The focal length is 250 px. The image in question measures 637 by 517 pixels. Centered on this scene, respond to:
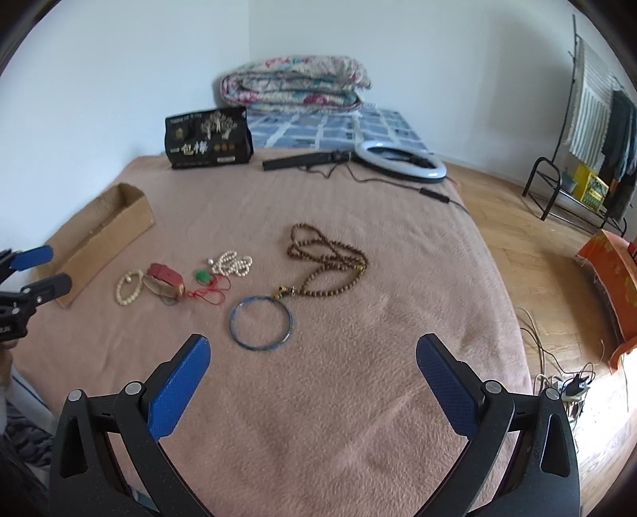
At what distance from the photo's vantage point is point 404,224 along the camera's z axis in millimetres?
392

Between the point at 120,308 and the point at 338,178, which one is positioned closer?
the point at 120,308

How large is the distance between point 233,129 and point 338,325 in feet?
1.67

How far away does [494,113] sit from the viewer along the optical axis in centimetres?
111.9

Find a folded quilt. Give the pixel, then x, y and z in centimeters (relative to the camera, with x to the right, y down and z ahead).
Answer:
(295, 82), at (-8.6, -86.9, 93.2)

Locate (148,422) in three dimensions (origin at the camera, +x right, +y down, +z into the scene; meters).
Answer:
(-0.051, 0.049, 0.052)

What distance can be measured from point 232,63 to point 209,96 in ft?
1.13

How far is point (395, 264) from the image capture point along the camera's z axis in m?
0.33

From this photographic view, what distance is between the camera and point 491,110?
3.635ft

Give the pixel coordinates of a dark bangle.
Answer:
(260, 322)

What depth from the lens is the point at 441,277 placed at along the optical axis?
0.31 m

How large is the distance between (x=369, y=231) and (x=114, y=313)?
1.318 ft

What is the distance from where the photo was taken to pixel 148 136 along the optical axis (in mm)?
654

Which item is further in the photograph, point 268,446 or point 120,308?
point 120,308

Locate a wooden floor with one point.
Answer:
[537, 255]

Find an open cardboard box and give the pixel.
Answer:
(99,243)

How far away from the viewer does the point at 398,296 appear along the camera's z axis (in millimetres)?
290

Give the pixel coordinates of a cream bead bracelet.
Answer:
(128, 286)

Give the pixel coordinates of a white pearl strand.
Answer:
[233, 263]

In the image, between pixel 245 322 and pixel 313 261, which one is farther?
pixel 313 261

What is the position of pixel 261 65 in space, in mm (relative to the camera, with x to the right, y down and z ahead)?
(-248, -954, 864)

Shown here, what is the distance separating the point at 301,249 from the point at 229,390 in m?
0.21

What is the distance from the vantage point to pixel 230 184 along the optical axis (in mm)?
483
